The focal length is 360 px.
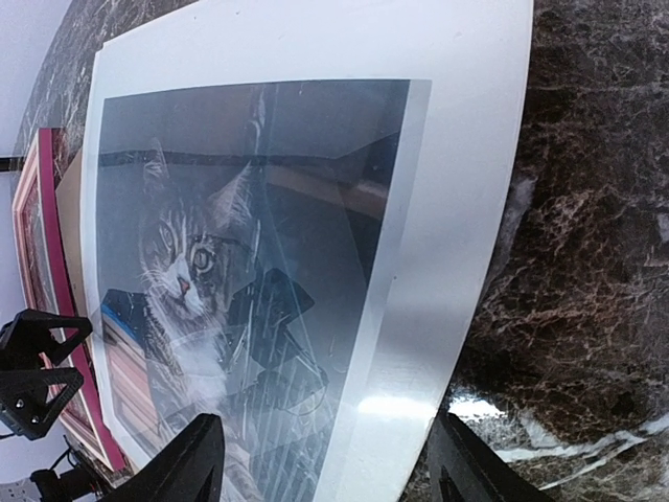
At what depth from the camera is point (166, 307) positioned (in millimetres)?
197

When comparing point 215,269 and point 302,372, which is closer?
point 302,372

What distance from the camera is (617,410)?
0.255 ft

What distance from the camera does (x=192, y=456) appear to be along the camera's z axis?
2.85 inches

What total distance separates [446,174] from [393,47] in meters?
0.046

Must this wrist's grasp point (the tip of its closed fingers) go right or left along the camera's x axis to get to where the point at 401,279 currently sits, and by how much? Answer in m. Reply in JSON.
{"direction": "right", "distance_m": 0.024}

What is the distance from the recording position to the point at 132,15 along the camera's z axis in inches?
8.04

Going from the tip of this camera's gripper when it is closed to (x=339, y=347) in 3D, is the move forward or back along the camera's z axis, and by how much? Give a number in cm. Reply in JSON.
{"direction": "forward", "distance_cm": 3.6}

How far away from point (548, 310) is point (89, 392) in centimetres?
43.9

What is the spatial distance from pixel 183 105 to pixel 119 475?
492 mm

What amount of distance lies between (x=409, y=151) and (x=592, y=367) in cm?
8.8

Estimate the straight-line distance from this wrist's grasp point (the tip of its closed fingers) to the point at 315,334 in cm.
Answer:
4.6

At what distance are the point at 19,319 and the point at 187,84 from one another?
0.279m

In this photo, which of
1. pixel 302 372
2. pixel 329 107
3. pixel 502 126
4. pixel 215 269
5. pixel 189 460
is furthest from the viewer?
pixel 215 269

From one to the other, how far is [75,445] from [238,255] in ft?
2.545

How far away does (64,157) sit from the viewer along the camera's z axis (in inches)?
12.18

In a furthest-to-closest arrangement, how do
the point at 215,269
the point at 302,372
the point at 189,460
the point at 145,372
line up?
1. the point at 145,372
2. the point at 215,269
3. the point at 302,372
4. the point at 189,460

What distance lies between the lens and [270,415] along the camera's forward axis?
0.515 ft

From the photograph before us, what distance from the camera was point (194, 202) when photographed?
0.553ft

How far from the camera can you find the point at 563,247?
86 millimetres

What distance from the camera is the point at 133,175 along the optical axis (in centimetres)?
20.7

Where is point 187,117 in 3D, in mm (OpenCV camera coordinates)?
(-71, -69, 167)

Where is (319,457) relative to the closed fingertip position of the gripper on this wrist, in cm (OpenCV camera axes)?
(-0.3, 4.1, 5.0)

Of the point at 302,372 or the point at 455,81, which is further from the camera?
the point at 302,372

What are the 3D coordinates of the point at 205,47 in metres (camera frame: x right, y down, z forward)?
(-0.061, -0.105, 0.156)

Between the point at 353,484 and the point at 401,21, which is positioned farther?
the point at 353,484

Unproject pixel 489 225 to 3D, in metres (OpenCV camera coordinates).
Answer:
(0.048, -0.008, 0.097)
